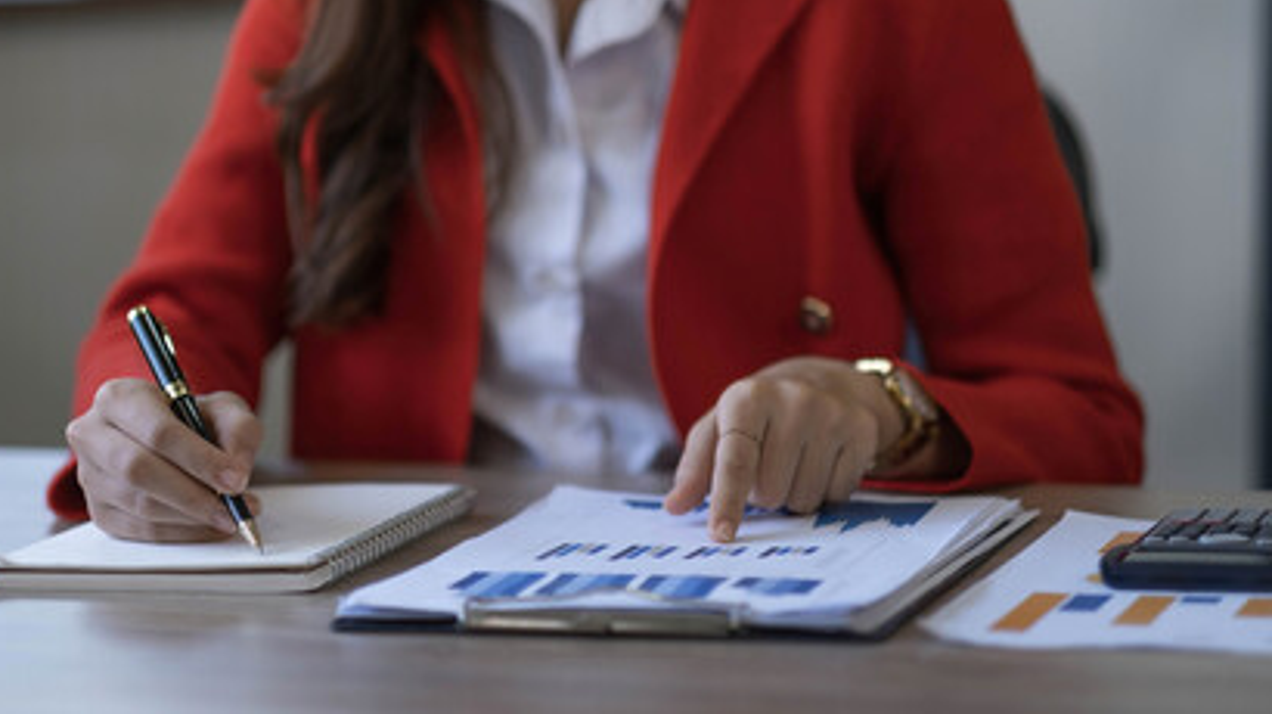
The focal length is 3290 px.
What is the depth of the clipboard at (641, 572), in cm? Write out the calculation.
Opposite edges: (337, 625), (1028, 515)
Actual span ≈ 28.6 cm
Span in the image = √((1028 − 337)² + (625 − 515)²) = 700 px
Depth = focal length × actual span / span in the image = 3290 × 28.6 / 700 = 134.4 cm
